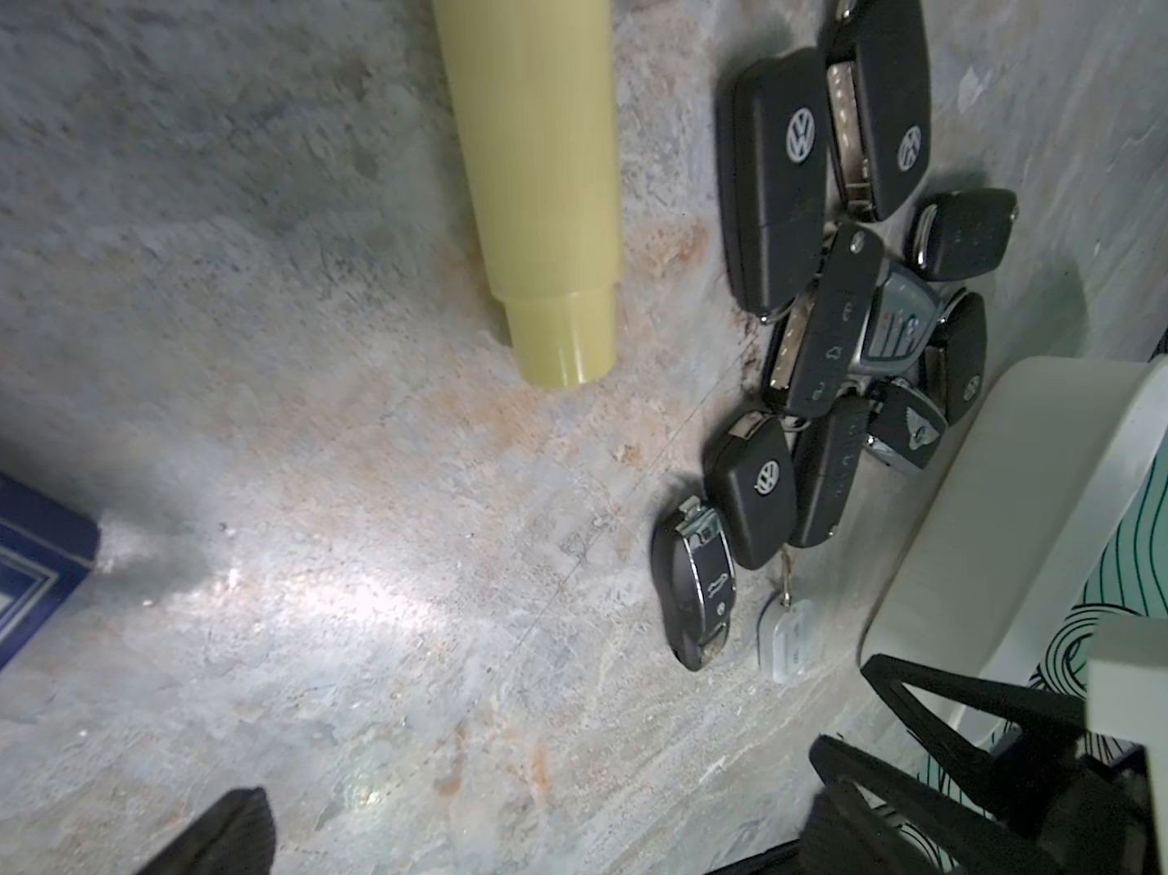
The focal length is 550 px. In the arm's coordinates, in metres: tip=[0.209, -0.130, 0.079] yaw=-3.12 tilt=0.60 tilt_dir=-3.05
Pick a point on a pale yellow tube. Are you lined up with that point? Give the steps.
Pale yellow tube: pixel (529, 52)
Going straight down, the gripper lands at: (385, 604)
Gap right in the picture ~ 0.027 m
Gap up in the picture ~ 0.111 m
Picture right, in the arm's axes = (cos(yaw), sin(yaw)) = (cos(-3.12), sin(-3.12)) = (-1.000, -0.022)
Picture up, in the arm's axes = (-sin(yaw), cos(yaw)) = (0.022, -1.000)
Move = gap right * picture right + gap up * picture up = 0.027 * (-1.000, -0.022) + 0.111 * (0.022, -1.000) = (-0.025, -0.112) m
Target = tip + move = (0.209, -0.130) + (-0.025, -0.112) = (0.184, -0.242) m
Length of the move = sqrt((-0.025)**2 + (-0.112)**2) = 0.115 m
Lined up (within 0.02 m)? 0.115 >= 0.02, so no
